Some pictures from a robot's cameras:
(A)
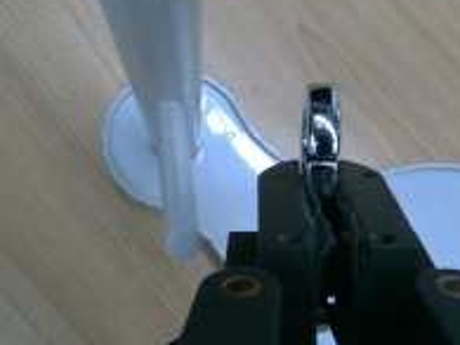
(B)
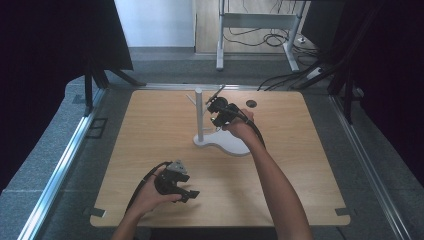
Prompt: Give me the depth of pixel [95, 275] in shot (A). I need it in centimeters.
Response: 21.1 centimetres

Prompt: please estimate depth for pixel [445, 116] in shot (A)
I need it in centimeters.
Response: 23.1 centimetres

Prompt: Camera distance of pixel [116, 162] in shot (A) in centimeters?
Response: 20.8 centimetres

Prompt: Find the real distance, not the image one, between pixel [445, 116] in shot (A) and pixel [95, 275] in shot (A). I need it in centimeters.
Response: 16.9 centimetres

